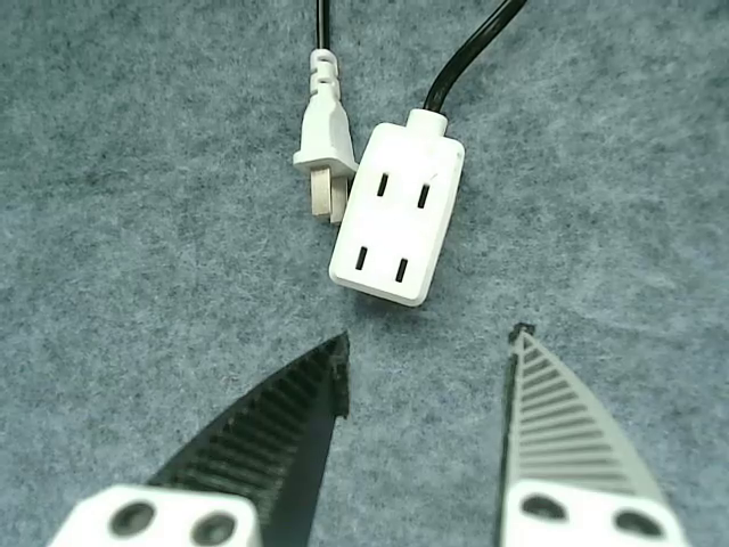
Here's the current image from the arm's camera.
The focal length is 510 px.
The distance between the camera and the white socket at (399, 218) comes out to 6 in.
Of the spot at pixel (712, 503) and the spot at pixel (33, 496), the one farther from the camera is the spot at pixel (33, 496).
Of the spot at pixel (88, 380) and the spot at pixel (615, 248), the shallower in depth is the spot at pixel (615, 248).
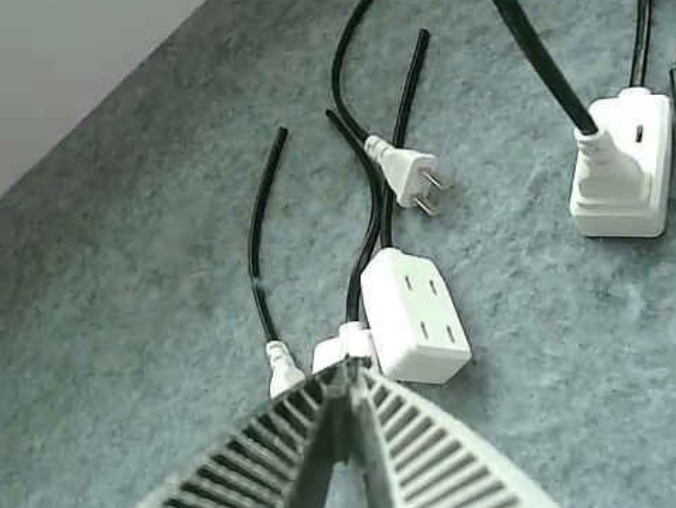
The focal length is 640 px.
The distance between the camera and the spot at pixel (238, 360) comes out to 12 in.
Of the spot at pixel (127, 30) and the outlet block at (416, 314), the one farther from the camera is the spot at pixel (127, 30).
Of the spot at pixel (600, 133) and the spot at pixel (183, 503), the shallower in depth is the spot at pixel (183, 503).
